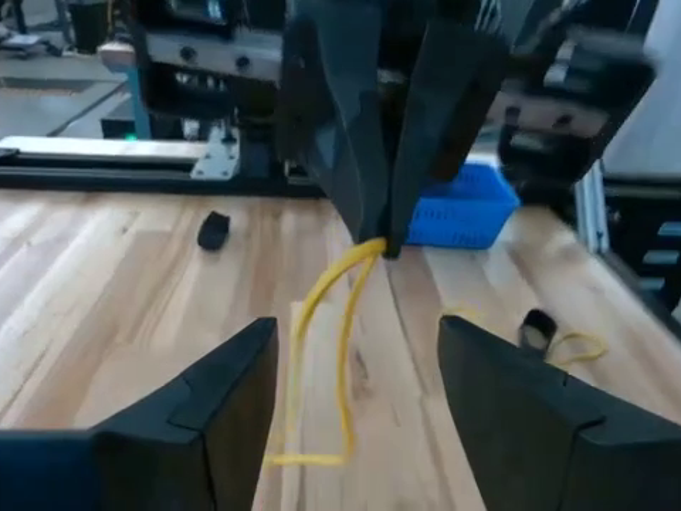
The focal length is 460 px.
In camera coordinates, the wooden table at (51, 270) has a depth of 16 inches.
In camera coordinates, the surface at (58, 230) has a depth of 18 inches.
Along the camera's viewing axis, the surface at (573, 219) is 21 inches out.
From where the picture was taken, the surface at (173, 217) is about 20 inches away.
